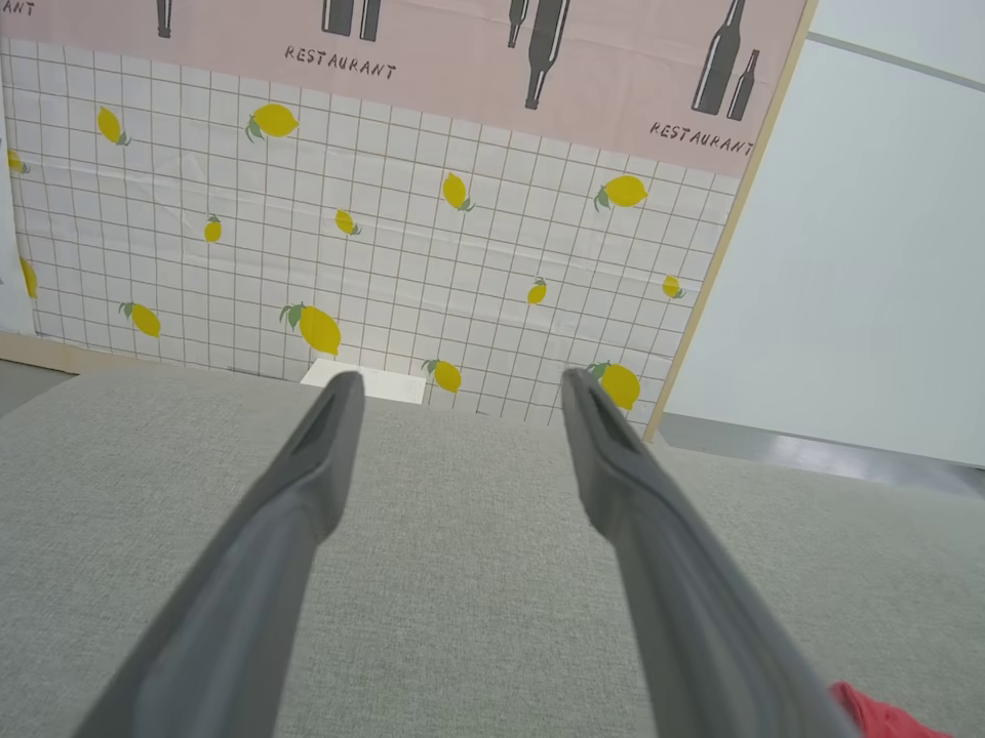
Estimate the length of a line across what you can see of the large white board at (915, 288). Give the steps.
True size ≈ 80.1 cm
Endpoints: (867, 445), (976, 92)
Size in pixels = √((976 − 867)² + (445 − 92)²) = 369 px
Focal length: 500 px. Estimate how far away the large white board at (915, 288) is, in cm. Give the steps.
Depth = focal length × true size ÷ size in pixels = 500 × 80.1 ÷ 369 = 108.5 cm
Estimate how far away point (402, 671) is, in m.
0.224
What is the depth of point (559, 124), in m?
0.806
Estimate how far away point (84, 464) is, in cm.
32.0
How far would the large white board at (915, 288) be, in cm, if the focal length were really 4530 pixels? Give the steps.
Depth = focal length × true size ÷ size in pixels = 4530 × 80.1 ÷ 369 = 983.3 cm
